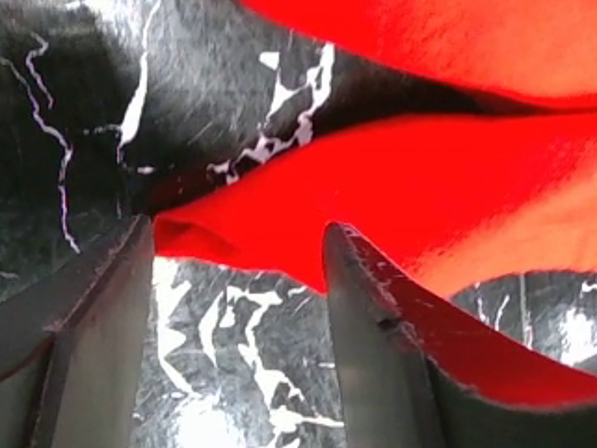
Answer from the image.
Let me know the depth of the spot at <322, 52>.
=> roughly 6.5 in
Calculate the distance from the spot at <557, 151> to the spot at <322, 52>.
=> roughly 2.2 in
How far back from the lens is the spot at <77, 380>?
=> roughly 3.7 in
